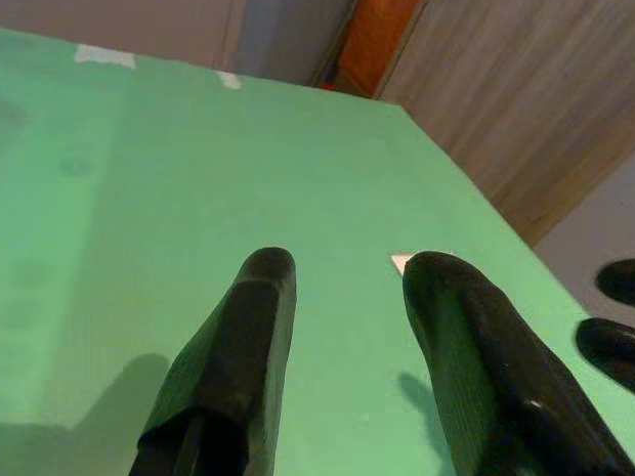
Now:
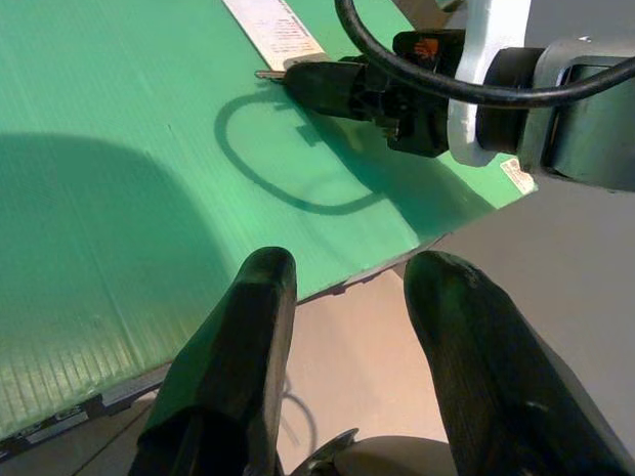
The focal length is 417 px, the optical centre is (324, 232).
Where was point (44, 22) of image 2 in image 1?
hidden
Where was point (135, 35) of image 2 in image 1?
[353, 299]
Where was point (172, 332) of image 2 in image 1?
out of view
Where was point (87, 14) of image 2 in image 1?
[320, 282]
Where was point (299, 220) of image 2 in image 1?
out of view
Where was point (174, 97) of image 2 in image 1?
[388, 363]
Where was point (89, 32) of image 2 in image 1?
[323, 299]
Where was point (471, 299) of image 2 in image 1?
on the gripper
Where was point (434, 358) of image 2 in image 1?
on the gripper
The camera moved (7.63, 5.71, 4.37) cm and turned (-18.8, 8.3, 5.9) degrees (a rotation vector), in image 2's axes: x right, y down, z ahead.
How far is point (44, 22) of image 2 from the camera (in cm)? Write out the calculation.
In image 1: hidden, so can't triangulate
Depth by eye ≈ 18.9 cm
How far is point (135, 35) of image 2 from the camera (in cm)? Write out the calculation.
In image 1: (353, 299)
Lens distortion: small
With the camera's turn undone = (353, 299) rotated by (18.8, -8.3, -5.9) degrees = (292, 161)
Parallax in x = 292 - 135 = 157 px
Pixels from centre = 292 - 324 = -32 px
Depth = (focal length · move right - pixels from centre · move ahead) / parallax = (417 · 7.63 - (-32) · 4.37) / 157 = (3181.71 - (-139.84)) / 157 = 3321.55 / 157 = 21.2 cm
